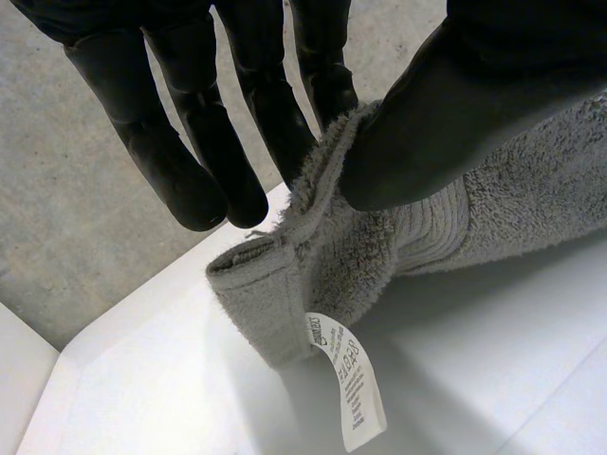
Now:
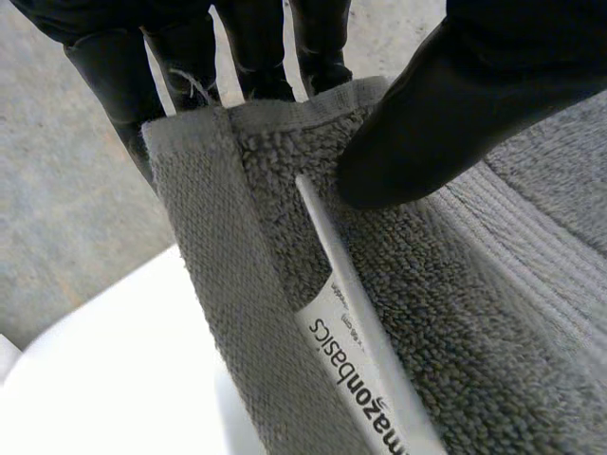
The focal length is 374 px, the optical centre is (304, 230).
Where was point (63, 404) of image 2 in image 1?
[106, 391]
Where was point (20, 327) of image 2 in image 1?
[56, 331]
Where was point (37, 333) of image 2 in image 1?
[70, 336]
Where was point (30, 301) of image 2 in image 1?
[64, 309]
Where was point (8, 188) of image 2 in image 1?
[41, 212]
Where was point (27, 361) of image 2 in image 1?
[66, 360]
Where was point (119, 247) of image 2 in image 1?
[138, 258]
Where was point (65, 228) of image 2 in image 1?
[91, 244]
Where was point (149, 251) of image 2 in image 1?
[163, 260]
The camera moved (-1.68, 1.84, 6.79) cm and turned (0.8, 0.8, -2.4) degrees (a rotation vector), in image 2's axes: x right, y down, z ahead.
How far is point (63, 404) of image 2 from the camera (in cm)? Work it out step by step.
Same point in image 1: (106, 391)
Lens distortion: small
With the camera's turn undone = (106, 391) rotated by (-0.8, -0.8, 2.4) degrees = (91, 390)
Parallax in x = 91 − 63 = 28 px
Pixels from centre = 91 − 304 = -213 px
Depth = (focal length × move right − pixels from centre × move ahead) / parallax = (374 × (-1.68) − (-213) × 6.79) / 28 = (-628.32 − (-1446.27)) / 28 = 817.95 / 28 = 29.2 cm
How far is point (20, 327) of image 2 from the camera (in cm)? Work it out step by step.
Same point in image 1: (56, 331)
Lens distortion: small
With the camera's turn undone = (56, 331) rotated by (-0.8, -0.8, 2.4) degrees = (43, 327)
Parallax in x = 43 − 20 = 23 px
Pixels from centre = 43 − 304 = -261 px
Depth = (focal length × move right − pixels from centre × move ahead) / parallax = (374 × (-1.68) − (-261) × 6.79) / 23 = (-628.32 − (-1772.19)) / 23 = 1143.87 / 23 = 49.7 cm
